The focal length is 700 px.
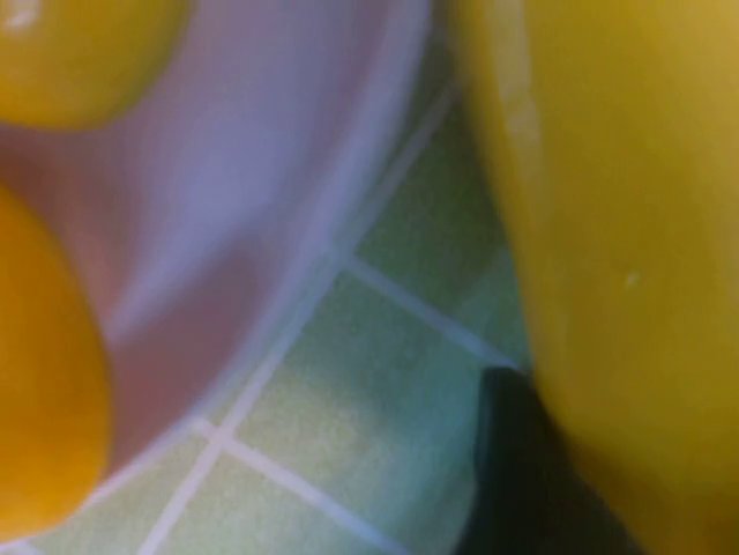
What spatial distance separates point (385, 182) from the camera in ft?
0.408

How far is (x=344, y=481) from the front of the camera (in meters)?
0.139

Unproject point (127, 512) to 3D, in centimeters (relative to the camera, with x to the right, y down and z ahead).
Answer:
(-4.8, 4.4, 14.1)

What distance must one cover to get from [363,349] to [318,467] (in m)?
0.027

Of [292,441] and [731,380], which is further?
[292,441]

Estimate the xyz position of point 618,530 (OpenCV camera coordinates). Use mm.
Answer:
(25, 23, 69)

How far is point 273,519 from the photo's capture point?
14.3cm

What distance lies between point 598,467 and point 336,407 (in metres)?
0.051

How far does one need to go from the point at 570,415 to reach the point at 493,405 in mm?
12

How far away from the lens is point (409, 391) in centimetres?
13.1

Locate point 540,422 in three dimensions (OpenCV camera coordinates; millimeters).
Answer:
(24, 18, 96)

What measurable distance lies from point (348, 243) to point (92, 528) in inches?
3.06

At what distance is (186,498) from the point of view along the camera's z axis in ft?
0.466

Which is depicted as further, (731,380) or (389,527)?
(389,527)

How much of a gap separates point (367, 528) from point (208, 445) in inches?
1.40

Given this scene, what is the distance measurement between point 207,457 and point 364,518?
1.32 inches

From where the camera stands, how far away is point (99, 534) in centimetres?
14.2

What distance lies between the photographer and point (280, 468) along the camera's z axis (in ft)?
0.461

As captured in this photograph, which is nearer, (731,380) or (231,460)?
(731,380)

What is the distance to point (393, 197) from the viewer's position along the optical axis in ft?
0.409

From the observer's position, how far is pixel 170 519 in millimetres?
143
